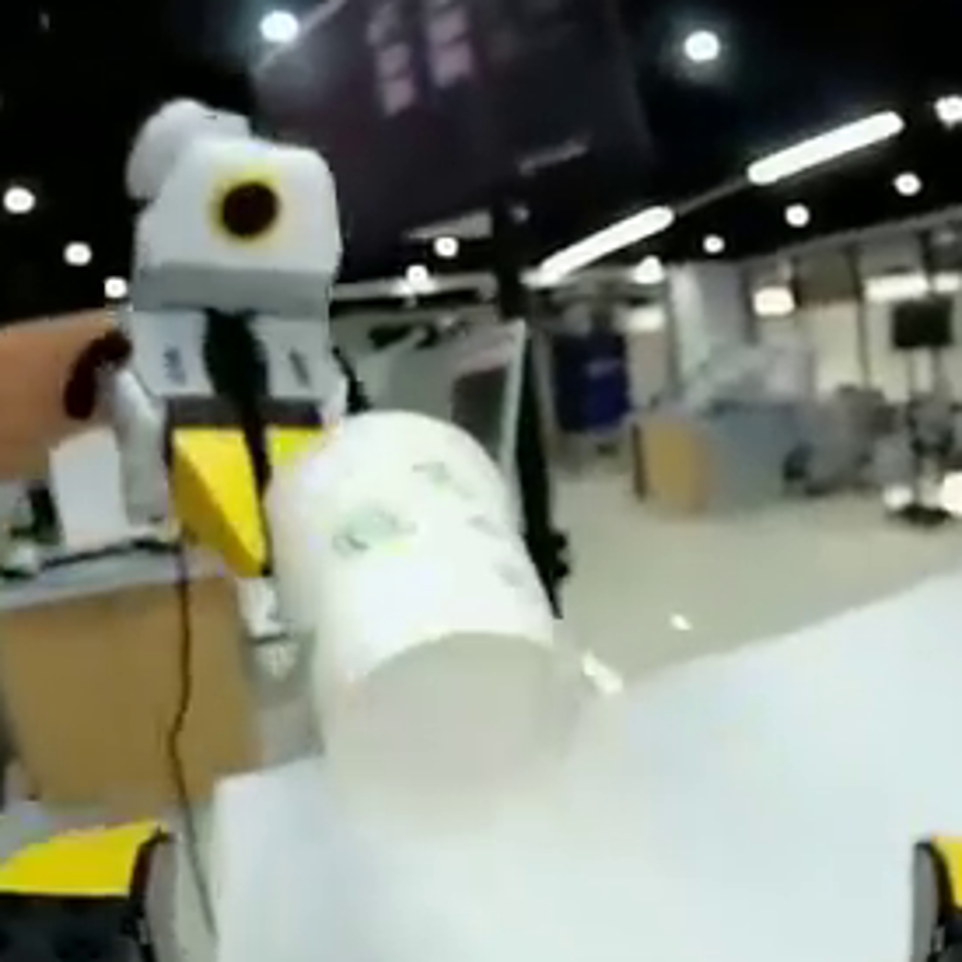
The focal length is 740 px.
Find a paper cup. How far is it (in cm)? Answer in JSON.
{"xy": [446, 680], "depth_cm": 13.1}
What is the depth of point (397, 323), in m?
6.119
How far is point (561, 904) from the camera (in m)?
0.440
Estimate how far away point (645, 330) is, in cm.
564.1
